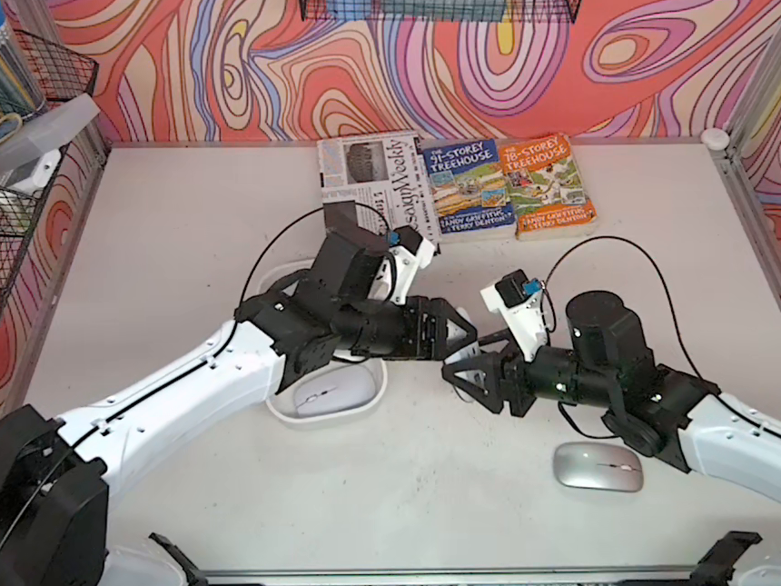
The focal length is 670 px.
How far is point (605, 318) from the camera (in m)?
0.641
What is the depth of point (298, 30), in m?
1.094
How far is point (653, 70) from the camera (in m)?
1.162
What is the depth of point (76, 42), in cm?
108.7
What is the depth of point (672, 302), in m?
0.684
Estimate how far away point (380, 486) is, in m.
0.851
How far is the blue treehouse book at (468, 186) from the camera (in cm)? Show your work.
Edge pixels: (432, 194), (504, 179)
Real size ≈ 12.5 cm
Size in the image = sqrt((504 - 432)^2 + (194 - 179)^2) = 74 px
Depth = focal length * real size / size in the image = 670 * 12.5 / 74 = 113.2 cm
